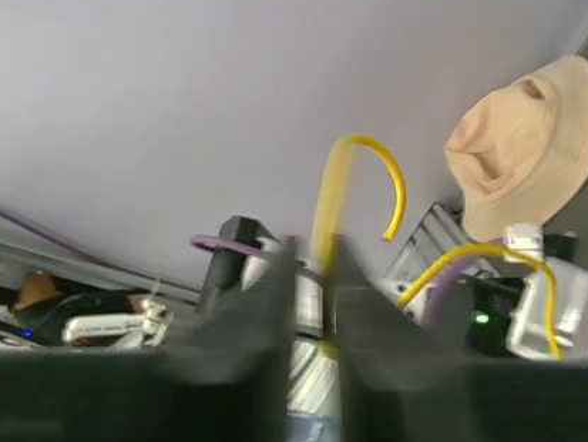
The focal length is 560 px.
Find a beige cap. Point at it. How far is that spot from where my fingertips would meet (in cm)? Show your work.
Where the fingertips would meet: pixel (314, 244), depth ≈ 14.9 cm
Beige cap: pixel (523, 150), depth ≈ 74.5 cm
Ahead = object depth - fingertip depth = 74.5 - 14.9 = 59.6 cm
Right of the fingertips ≈ 26.4 cm
Down from the fingertips ≈ -4.5 cm
Total distance = √(ahead² + right² + down²) = √(59.6² + 26.4² + (-4.5)²) = 65.3 cm
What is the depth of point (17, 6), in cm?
63.6
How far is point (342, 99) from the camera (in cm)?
79.1
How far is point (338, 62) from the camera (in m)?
0.764
